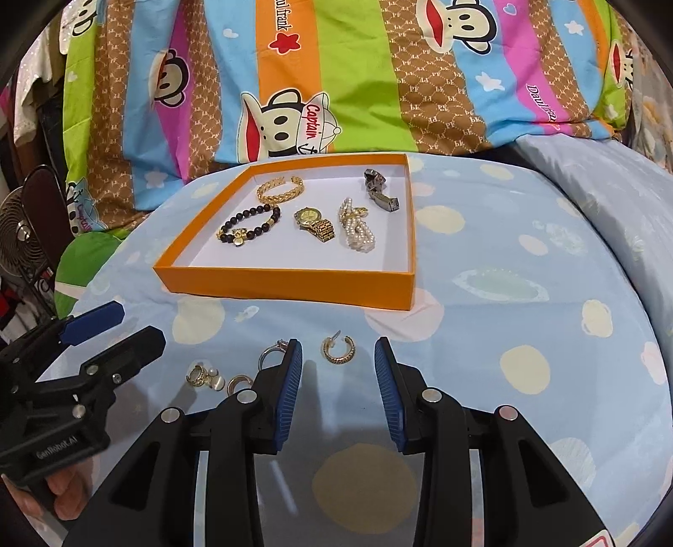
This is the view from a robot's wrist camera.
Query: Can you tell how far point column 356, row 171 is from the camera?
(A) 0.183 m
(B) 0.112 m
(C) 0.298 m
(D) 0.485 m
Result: (C)
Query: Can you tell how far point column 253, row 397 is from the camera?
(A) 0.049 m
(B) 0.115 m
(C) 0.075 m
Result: (C)
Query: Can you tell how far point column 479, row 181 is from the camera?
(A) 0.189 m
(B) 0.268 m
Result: (B)
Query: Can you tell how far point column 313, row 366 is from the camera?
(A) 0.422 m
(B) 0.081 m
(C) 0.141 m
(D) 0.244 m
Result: (C)
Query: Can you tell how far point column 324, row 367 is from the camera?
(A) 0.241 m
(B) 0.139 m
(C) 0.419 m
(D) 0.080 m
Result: (B)
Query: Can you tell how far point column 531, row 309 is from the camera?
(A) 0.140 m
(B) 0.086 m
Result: (A)
